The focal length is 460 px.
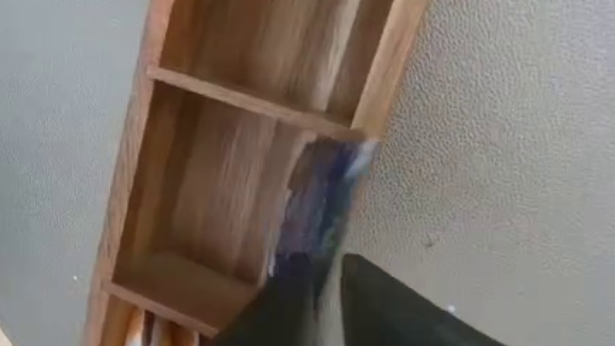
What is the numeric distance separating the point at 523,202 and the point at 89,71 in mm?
190

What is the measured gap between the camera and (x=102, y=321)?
0.161 metres

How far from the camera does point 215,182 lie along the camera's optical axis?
0.620 feet

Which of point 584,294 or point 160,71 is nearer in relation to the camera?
point 160,71

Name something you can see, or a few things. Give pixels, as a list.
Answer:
- navy sachet (311,213)

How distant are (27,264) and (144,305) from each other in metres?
0.111

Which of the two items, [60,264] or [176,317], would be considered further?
[60,264]

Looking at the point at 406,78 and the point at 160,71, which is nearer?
the point at 160,71

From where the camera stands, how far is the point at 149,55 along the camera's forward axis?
14.4 cm

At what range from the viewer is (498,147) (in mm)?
174

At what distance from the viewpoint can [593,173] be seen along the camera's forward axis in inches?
6.67

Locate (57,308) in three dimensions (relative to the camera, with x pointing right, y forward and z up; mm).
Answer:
(-129, 226, -70)

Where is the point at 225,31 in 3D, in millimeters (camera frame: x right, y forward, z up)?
(-31, 174, 53)

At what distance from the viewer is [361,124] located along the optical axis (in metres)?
0.135

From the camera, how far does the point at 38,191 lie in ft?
0.716

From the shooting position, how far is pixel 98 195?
21.2 cm

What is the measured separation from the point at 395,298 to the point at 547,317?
0.130m

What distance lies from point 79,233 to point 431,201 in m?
0.165
